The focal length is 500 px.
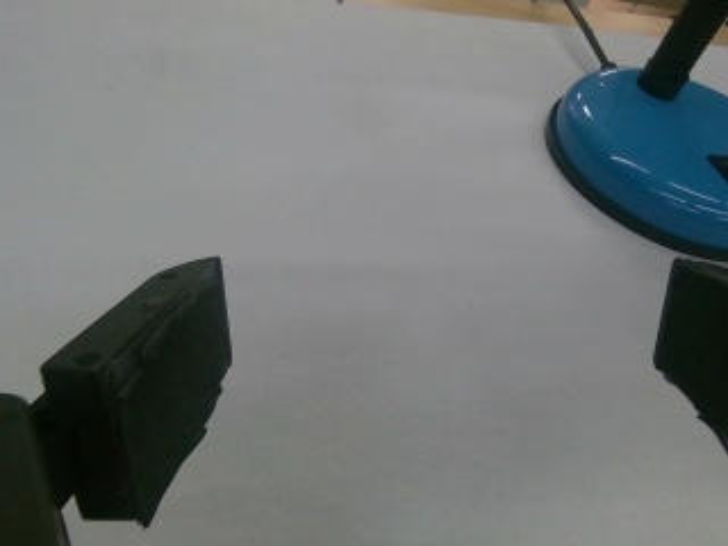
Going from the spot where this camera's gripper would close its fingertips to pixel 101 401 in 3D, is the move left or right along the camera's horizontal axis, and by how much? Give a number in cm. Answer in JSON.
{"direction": "left", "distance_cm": 4.8}

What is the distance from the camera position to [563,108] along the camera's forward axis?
262 mm

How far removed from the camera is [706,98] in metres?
0.278

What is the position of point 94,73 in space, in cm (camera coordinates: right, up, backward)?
(-13.4, 9.9, -25.2)

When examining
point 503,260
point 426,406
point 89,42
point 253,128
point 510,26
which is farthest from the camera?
point 510,26

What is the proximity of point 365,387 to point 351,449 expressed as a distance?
0.021m

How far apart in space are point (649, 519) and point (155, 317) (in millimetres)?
154

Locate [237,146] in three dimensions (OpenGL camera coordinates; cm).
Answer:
(-5.8, 5.8, -23.1)

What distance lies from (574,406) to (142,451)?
145mm

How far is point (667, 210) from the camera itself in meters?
0.220

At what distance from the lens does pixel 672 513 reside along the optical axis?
14.7 cm

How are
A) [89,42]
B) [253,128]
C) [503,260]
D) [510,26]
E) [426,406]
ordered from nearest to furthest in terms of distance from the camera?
[426,406], [503,260], [253,128], [89,42], [510,26]

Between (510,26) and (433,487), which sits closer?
(433,487)

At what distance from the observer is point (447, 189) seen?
0.232 m

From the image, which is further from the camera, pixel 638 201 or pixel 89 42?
pixel 89 42

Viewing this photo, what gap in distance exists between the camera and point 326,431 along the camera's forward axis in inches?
5.93

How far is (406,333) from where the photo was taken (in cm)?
17.7

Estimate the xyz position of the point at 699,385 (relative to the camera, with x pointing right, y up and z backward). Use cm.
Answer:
(5.9, -2.0, -8.3)

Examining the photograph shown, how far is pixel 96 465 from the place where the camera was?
6.5 centimetres

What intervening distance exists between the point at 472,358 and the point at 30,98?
22.7 cm

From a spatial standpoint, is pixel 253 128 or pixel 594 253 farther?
pixel 253 128

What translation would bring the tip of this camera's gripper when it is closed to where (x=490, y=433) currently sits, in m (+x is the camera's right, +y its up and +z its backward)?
(0.025, -0.050, -0.046)

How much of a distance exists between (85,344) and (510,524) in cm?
12.5

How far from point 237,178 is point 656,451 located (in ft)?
0.629

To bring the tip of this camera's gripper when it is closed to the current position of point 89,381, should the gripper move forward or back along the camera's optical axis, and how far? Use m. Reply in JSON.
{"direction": "back", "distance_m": 0.049}

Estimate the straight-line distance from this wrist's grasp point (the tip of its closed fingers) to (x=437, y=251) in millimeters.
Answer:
96

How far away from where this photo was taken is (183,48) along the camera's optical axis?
0.278 m
